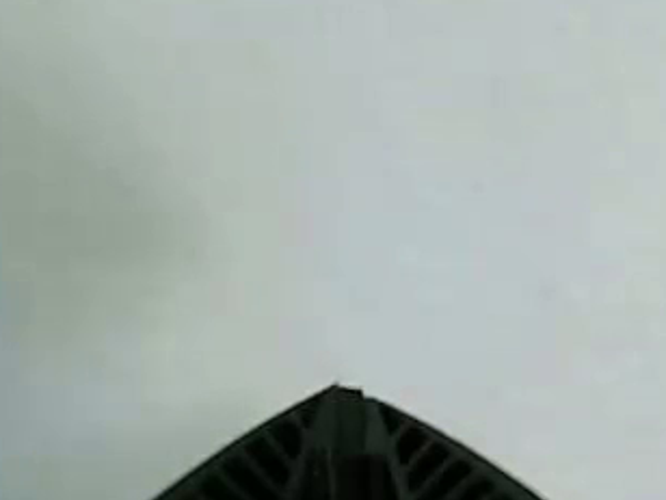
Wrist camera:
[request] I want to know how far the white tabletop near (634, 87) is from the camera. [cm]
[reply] about 14.9 cm
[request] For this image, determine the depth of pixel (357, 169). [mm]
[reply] about 158 mm
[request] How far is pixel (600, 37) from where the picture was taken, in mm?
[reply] about 147 mm
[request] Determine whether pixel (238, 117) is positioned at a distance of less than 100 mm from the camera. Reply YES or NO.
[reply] NO
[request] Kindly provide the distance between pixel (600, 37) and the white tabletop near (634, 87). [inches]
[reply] about 0.4 in
